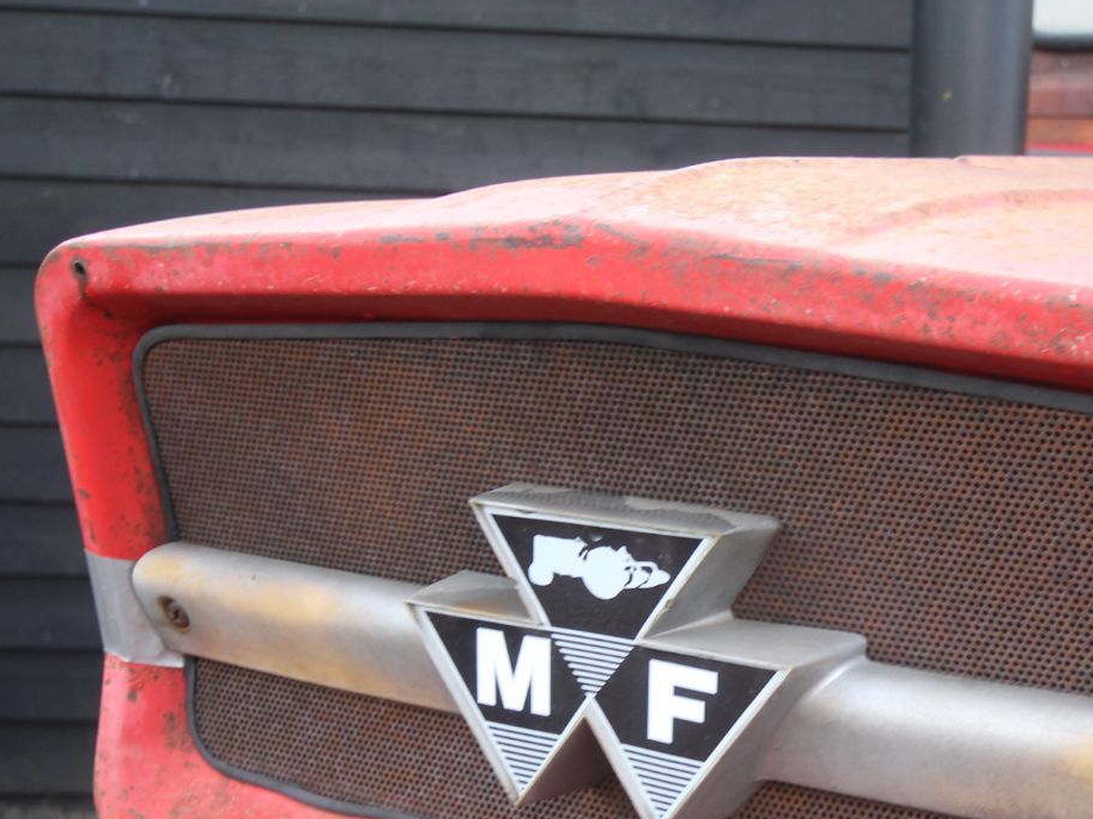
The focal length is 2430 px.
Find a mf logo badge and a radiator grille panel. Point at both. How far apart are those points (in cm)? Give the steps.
Mf logo badge: pixel (621, 651), depth ≈ 93.1 cm
Radiator grille panel: pixel (847, 556), depth ≈ 92.9 cm
Offset in the image plane ≈ 9.4 cm
Depth offset = 93.1 - 92.9 = 0.2 cm
Distance = √(offset in the image plane² + depth offset²) = √(9.4² + 0.2²) = 9.4 cm
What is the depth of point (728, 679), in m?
0.911
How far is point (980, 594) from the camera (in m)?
0.906
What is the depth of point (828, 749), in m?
0.926
